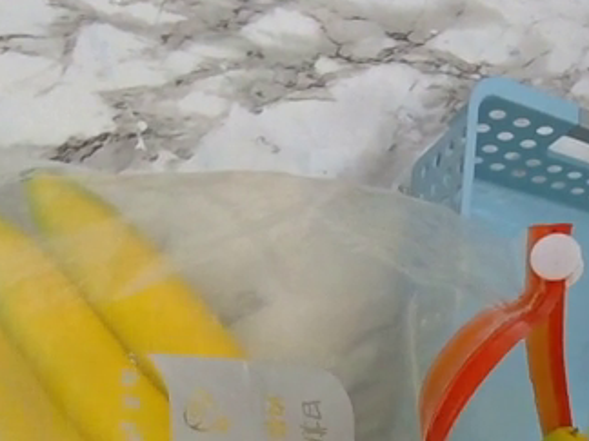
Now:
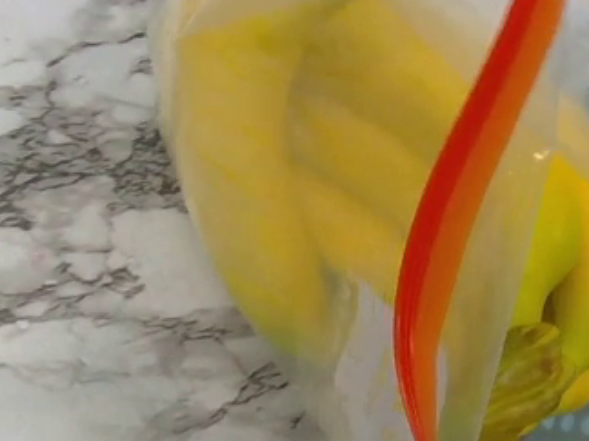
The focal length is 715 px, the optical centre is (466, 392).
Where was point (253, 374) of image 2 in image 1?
out of view
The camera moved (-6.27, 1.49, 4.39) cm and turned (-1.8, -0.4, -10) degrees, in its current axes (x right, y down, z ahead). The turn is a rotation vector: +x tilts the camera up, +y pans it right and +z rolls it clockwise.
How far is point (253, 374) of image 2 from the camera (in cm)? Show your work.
In image 1: out of view, so can't triangulate
Depth by eye: about 29.0 cm
